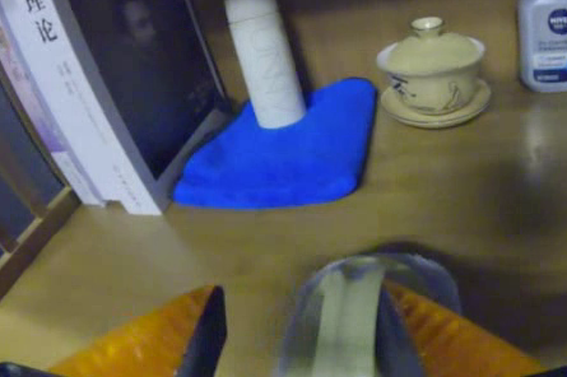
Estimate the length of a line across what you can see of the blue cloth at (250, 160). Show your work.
Actual span ≈ 13.8 cm
Endpoints: (181, 177), (368, 132)
Span in pixels = √((368 - 181)² + (177 - 132)²) = 192 px
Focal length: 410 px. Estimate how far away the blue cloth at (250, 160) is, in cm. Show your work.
Depth = focal length · actual span / span in pixels = 410 · 13.8 / 192 = 29.5 cm
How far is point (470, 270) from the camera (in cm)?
18.0
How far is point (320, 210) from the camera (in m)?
0.251
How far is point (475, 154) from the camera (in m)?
0.263
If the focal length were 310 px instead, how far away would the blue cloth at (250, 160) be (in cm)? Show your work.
Depth = focal length · actual span / span in pixels = 310 · 13.8 / 192 = 22.3 cm
